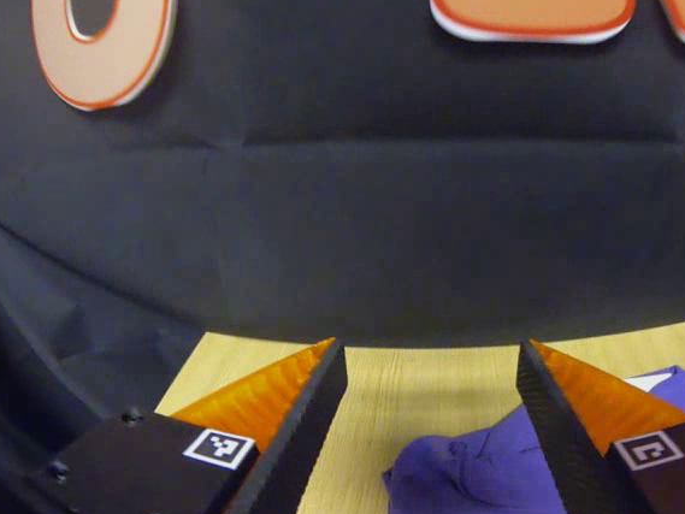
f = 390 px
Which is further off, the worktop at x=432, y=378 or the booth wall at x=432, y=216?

The worktop.

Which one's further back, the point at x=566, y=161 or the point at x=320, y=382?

The point at x=566, y=161.

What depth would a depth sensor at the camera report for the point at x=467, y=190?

25.8 cm.

